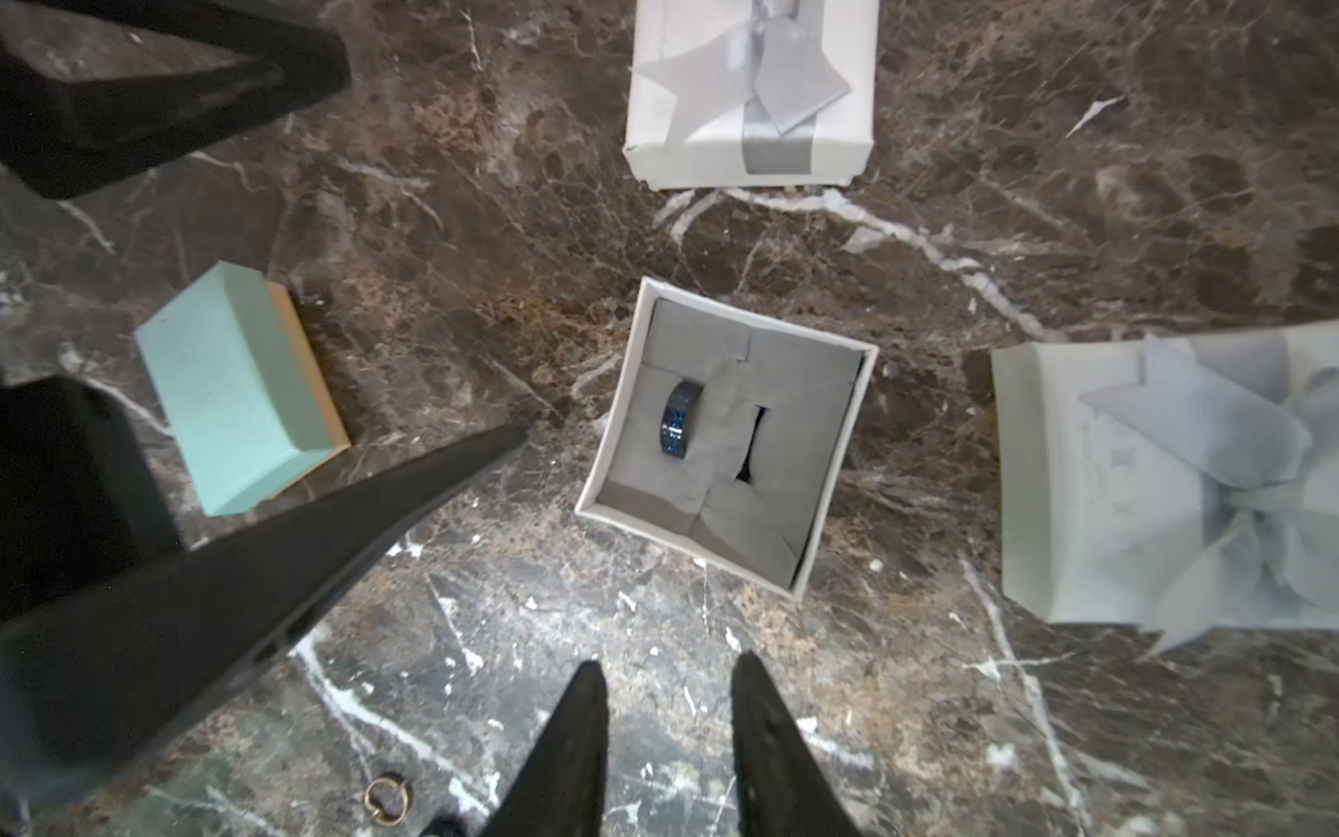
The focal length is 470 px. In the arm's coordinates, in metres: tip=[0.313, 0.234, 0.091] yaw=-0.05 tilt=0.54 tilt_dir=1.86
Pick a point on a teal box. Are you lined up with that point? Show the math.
Teal box: at (225, 350)
Going straight down, the gripper lands at: (711, 574)
Gap right in the picture: about -0.184 m
Gap up in the picture: about 0.077 m
Picture right, in the arm's axes = (cos(yaw), sin(yaw)) = (cos(-0.05), sin(-0.05)) = (0.999, -0.050)
Picture up, in the arm's axes = (-sin(yaw), cos(yaw)) = (0.050, 0.999)
Move = gap right * picture right + gap up * picture up = -0.184 * (0.999, -0.050) + 0.077 * (0.050, 0.999) = (-0.180, 0.086) m
Target = tip + move = (0.313, 0.234) + (-0.180, 0.086) = (0.133, 0.320) m
Distance to move = sqrt((-0.180)^2 + 0.086^2) = 0.199 m
Lined up (within 0.02 m)? 0.199 >= 0.02, so no
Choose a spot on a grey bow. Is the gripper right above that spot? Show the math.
Grey bow: at (1197, 405)
Going straight down, the gripper lands at: (711, 574)
Gap right in the picture: about 0.128 m
Gap up in the picture: about 0.055 m
Picture right, in the arm's axes = (cos(yaw), sin(yaw)) = (cos(-0.05), sin(-0.05)) = (0.999, -0.050)
Picture up, in the arm's axes = (-sin(yaw), cos(yaw)) = (0.050, 0.999)
Move = gap right * picture right + gap up * picture up = 0.128 * (0.999, -0.050) + 0.055 * (0.050, 0.999) = (0.131, 0.049) m
Target = tip + move = (0.313, 0.234) + (0.131, 0.049) = (0.444, 0.283) m
Distance to move = sqrt(0.131^2 + 0.049^2) = 0.140 m
Lined up (within 0.02 m)? 0.140 >= 0.02, so no
